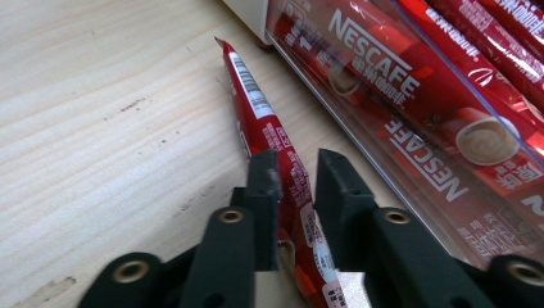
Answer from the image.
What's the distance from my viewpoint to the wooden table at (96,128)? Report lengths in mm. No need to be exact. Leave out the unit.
129

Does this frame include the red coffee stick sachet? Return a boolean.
True

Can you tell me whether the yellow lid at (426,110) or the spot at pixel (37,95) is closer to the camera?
No yellow lid in this image.

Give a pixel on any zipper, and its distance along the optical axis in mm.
Not in the image.

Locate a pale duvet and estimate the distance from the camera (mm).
Not in frame.

